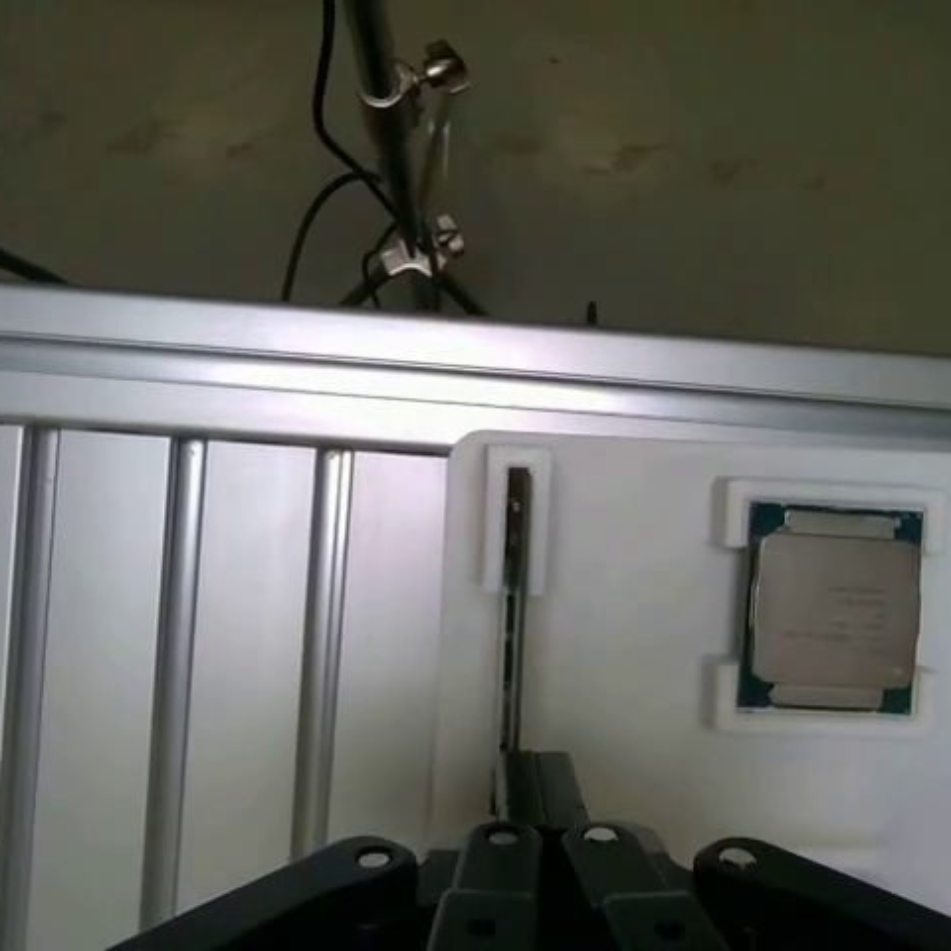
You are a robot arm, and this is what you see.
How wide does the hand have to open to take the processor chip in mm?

Approximately 43 millimeters

